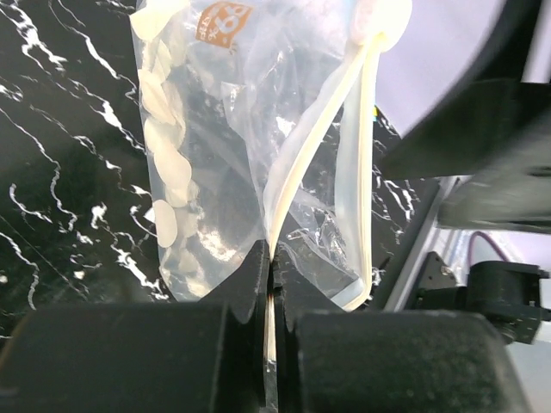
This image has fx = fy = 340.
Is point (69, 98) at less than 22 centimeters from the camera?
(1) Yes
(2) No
2
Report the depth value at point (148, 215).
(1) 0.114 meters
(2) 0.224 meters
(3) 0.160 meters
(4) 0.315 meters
4
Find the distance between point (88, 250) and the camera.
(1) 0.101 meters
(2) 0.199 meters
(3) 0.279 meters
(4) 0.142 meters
3
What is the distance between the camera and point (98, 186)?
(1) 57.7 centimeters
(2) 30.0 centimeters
2
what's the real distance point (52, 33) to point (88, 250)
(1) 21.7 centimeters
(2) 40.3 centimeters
1
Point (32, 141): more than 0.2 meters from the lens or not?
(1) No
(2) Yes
2
